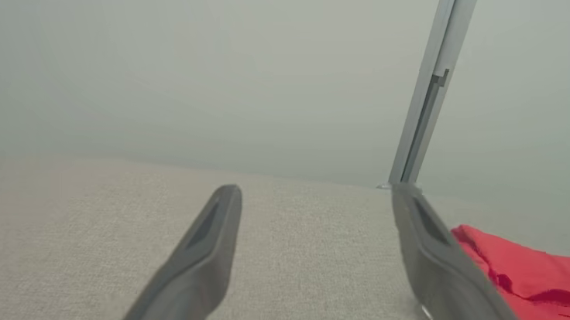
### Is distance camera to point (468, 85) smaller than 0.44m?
No

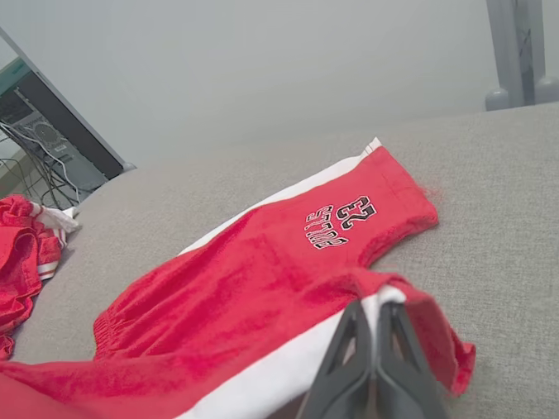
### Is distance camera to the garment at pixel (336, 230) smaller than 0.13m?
No

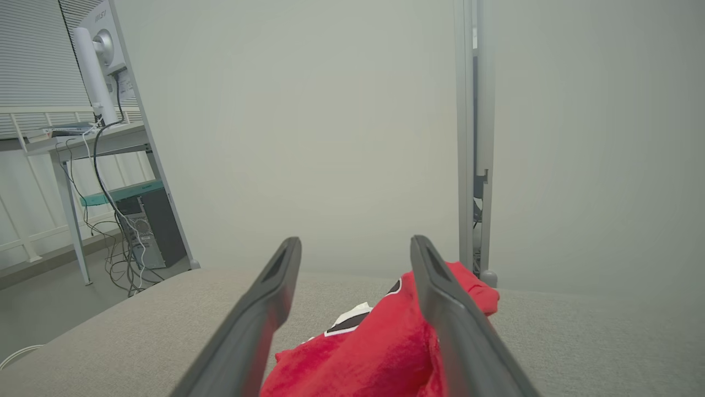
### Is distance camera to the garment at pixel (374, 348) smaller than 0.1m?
No

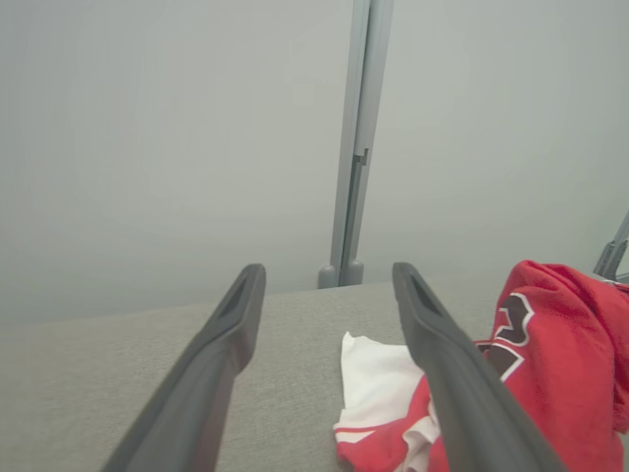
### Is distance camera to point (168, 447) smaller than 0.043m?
No

